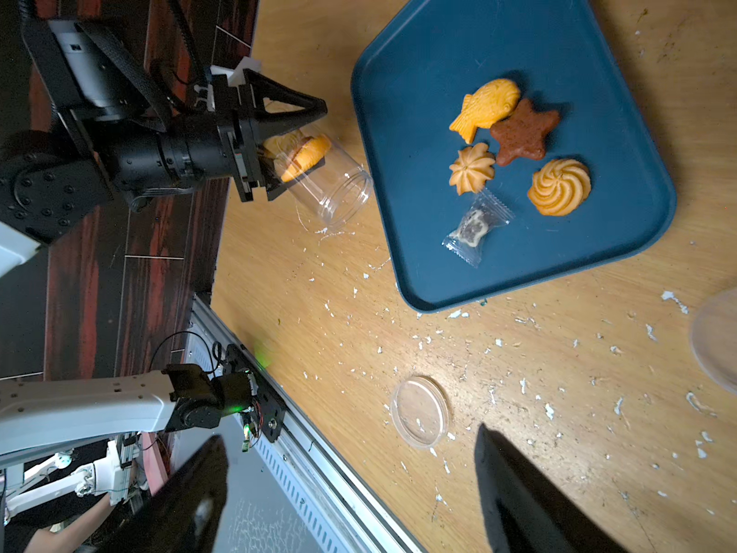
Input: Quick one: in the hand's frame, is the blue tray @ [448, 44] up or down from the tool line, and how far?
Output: Move the gripper 5.6 inches up.
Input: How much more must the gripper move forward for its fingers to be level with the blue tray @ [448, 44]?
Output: 12.4 inches.
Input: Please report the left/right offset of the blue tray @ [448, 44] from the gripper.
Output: It's 3.9 inches right.
